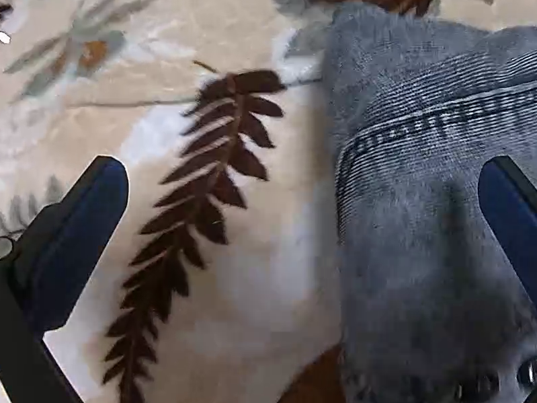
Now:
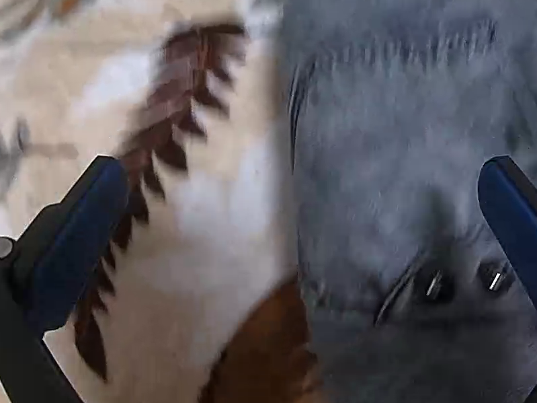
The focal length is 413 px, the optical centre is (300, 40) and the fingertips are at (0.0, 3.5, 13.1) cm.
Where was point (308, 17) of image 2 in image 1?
[351, 64]
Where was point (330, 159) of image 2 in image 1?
[377, 252]
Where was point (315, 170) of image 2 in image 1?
[361, 264]
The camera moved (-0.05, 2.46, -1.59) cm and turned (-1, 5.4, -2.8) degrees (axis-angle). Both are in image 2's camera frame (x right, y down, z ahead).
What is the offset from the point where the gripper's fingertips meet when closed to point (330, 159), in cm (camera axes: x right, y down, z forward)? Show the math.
Same point in image 1: (377, 252)
Lens distortion: too large to triangulate
Depth ≈ 15.2 cm
Right of the camera = (x - centre x) * depth / focal length = (330 - 300) * 15.2 / 413 = 1.1 cm
Down from the camera = (y - centre y) * depth / focal length = (159 - 40) * 15.2 / 413 = 4.4 cm
Offset = (right, down, depth) - fingertips = (1.1, 4.4, 15.2) - (0.0, 3.5, 13.1) = (1.1, 0.9, 2.1) cm
Would closing now pinch that exact spot? no
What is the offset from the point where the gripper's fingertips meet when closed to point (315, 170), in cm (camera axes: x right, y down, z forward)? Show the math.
Same point in image 1: (361, 264)
Lens distortion: too large to triangulate
Depth ≈ 15.2 cm
Right of the camera = (x - centre x) * depth / focal length = (315 - 300) * 15.2 / 413 = 0.6 cm
Down from the camera = (y - centre y) * depth / focal length = (170 - 40) * 15.2 / 413 = 4.8 cm
Offset = (right, down, depth) - fingertips = (0.6, 4.8, 15.2) - (0.0, 3.5, 13.1) = (0.6, 1.3, 2.1) cm
Would closing now pinch that exact spot? no
